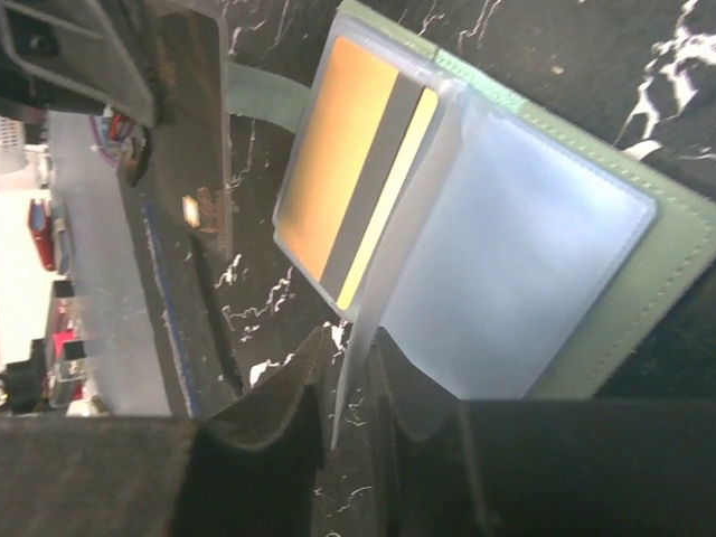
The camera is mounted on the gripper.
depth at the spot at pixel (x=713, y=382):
0.106 m
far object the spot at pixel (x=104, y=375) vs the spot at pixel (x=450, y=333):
The spot at pixel (x=104, y=375)
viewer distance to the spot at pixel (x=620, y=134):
0.118 m
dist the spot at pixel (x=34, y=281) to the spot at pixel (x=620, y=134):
2.483 m
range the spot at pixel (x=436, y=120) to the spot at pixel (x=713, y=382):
0.096 m
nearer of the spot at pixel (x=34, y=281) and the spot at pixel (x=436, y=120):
The spot at pixel (x=436, y=120)
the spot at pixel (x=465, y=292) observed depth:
0.146 m
